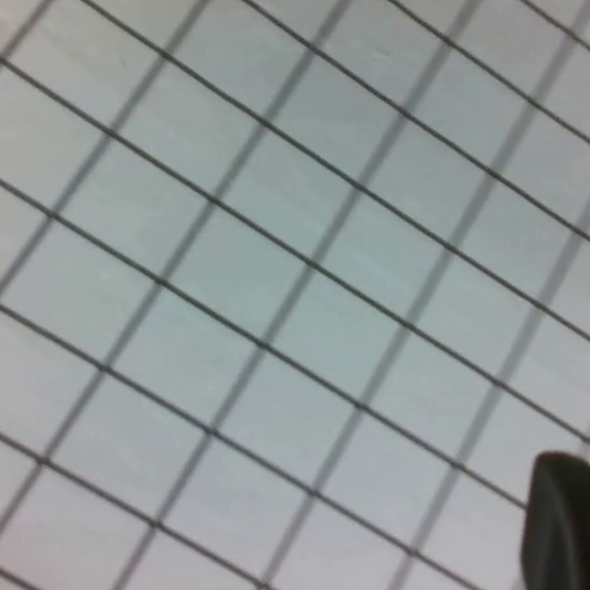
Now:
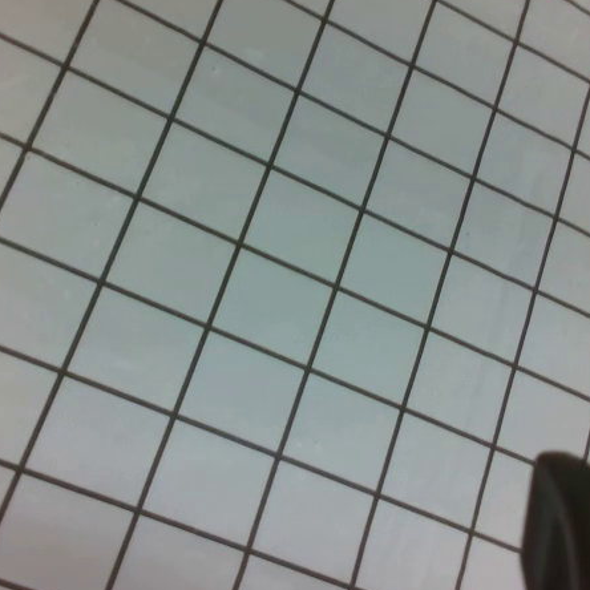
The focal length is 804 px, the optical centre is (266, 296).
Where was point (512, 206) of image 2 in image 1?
out of view
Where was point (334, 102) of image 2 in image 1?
[487, 263]
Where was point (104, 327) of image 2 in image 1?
[209, 484]
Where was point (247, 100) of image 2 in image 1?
[395, 252]
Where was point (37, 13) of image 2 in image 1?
[194, 140]
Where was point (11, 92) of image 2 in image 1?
[154, 221]
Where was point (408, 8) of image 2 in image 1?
[582, 168]
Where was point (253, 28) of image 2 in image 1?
[412, 175]
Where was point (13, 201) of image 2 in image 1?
[138, 337]
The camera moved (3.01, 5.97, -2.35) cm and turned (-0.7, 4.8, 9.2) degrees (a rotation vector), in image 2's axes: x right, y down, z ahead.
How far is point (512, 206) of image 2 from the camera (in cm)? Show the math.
Match in image 1: out of view, so can't triangulate
Depth by eye ≈ 40.0 cm
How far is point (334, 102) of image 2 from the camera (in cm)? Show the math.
Match in image 1: (487, 263)
Lens distortion: small
Without the rotation = (487, 263) rotated by (0.7, -4.8, -9.2) degrees = (408, 225)
Disparity in y = 225 - 102 = 123 px
Pixels from centre = 225 - 296 = -71 px
Depth = (focal length · move down - pixels from centre · move ahead) / disparity = (804 · 5.97 - (-71) · (-2.35)) / 123 = (4799.88 - 166.85) / 123 = 4633.03 / 123 = 37.7 cm
